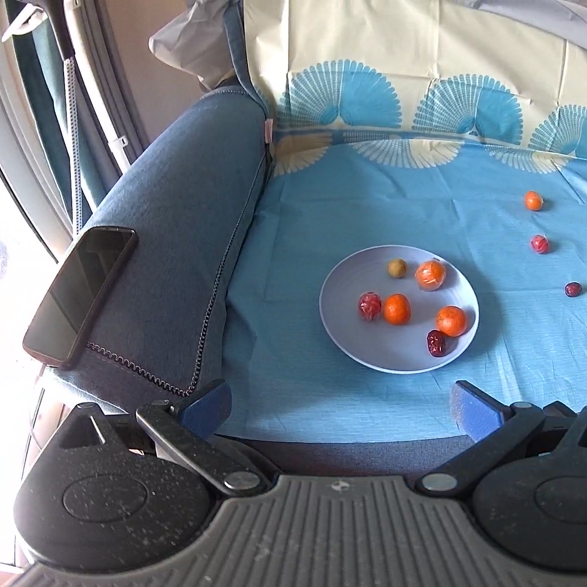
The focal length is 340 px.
which one is more distant the black phone at (x=80, y=296) or the red wrapped fruit at (x=539, y=244) -> The red wrapped fruit
Which is the more faraway one, the dark date at (x=572, y=289) or the blue sofa armrest at (x=181, y=252)? -> The dark date
I'm about to grab the pale lilac plate at (x=347, y=334). How wide is it? -> Around 0.199 m
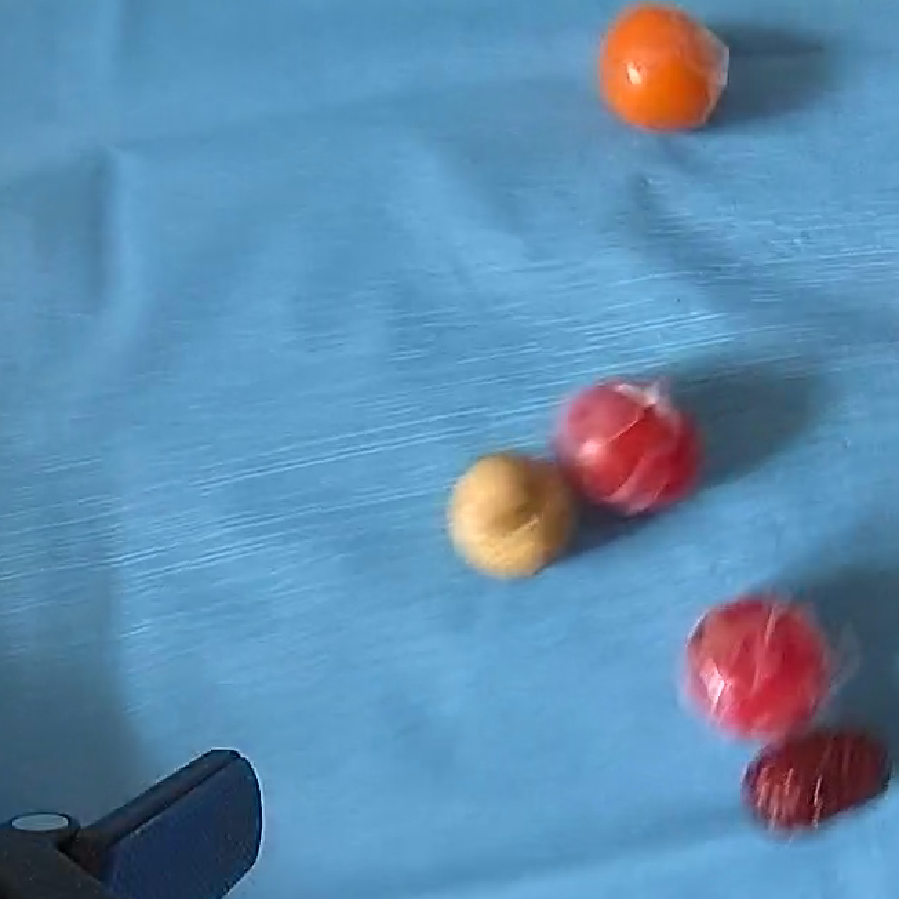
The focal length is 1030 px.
which one is more distant the dark red date at (x=816, y=781) or the blue cloth at (x=79, y=309) -> The blue cloth
I'm about to grab the red wrapped fruit at (x=757, y=665). How wide is it? -> Around 0.031 m
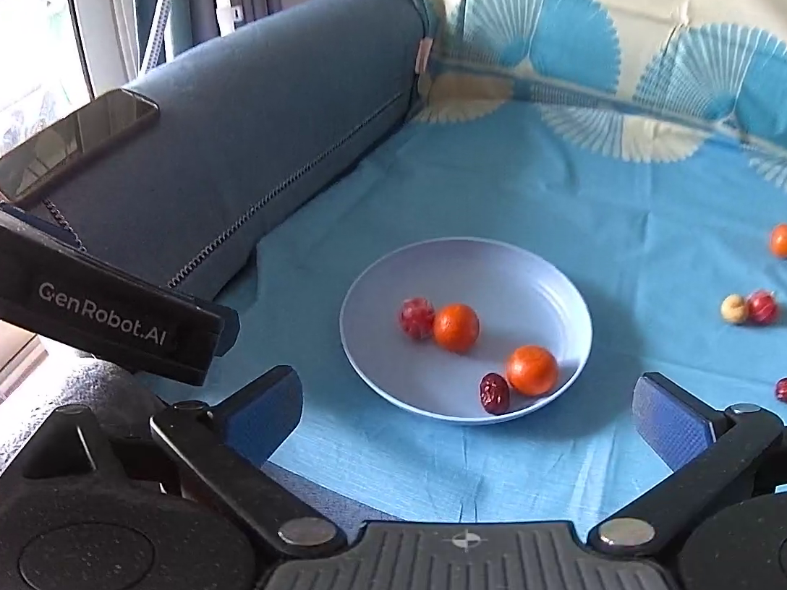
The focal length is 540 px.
which one is more distant the blue cloth at (x=619, y=212) or the plate at (x=402, y=393) -> The blue cloth
I'm about to grab the plate at (x=402, y=393). How wide is it? -> Around 0.197 m
